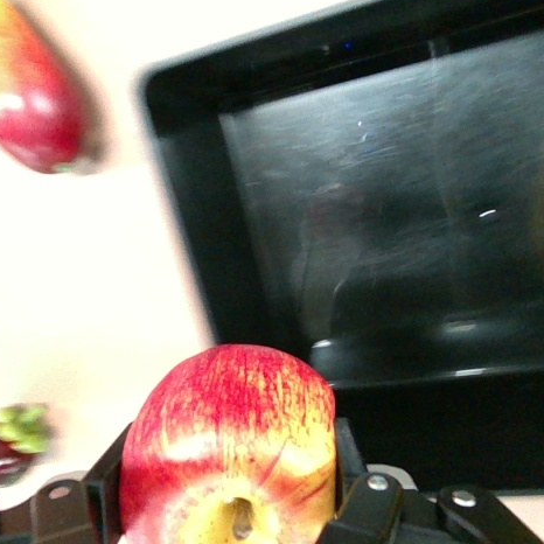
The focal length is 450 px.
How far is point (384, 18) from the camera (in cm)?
19.8
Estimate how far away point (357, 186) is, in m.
0.29
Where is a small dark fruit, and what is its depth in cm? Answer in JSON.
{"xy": [4, 446], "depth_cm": 38.0}
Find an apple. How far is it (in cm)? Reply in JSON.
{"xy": [229, 445], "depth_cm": 12.2}
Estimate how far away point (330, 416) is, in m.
0.14
